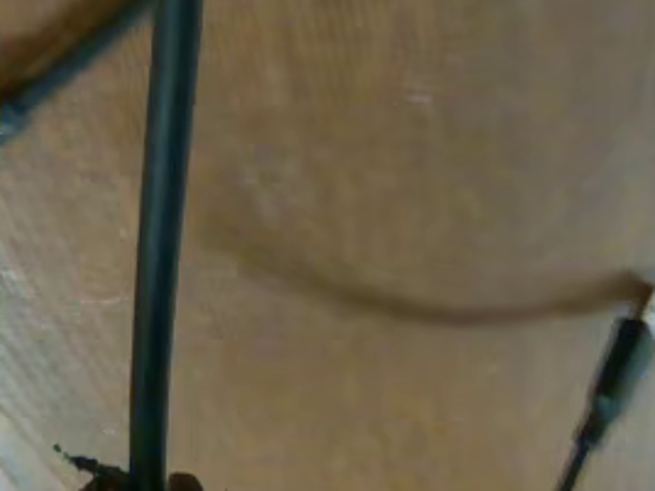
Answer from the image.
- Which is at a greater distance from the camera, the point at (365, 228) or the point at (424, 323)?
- The point at (424, 323)
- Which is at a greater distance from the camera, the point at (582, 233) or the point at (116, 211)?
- The point at (582, 233)
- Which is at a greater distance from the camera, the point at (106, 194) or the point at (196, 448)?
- The point at (196, 448)
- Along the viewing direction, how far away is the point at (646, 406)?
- 0.298 m
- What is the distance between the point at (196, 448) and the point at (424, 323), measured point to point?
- 0.061 m
